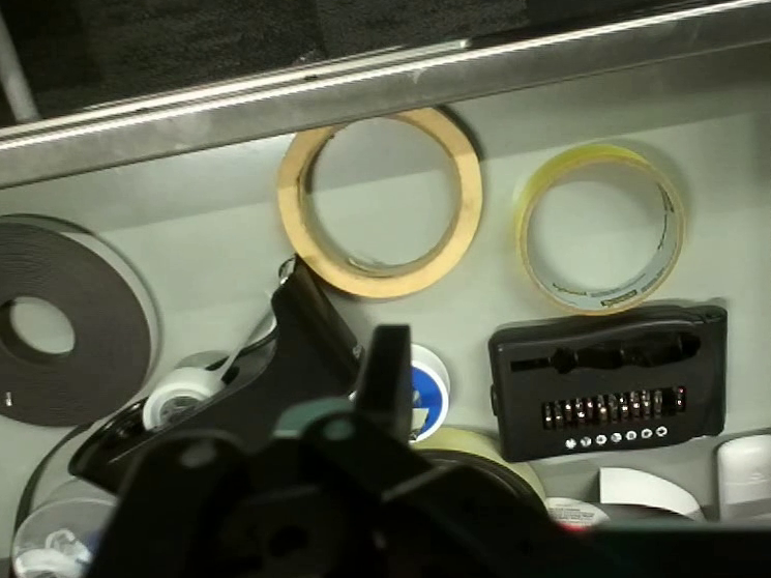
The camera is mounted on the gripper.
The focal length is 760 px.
From where the picture was taken, the pulled-out drawer is about 30.9 cm away.
At its longest, the black case measures roughly 13.4 cm.
The black case is roughly 8.0 cm across.
The estimated depth of the black case from the camera is 42.5 cm.
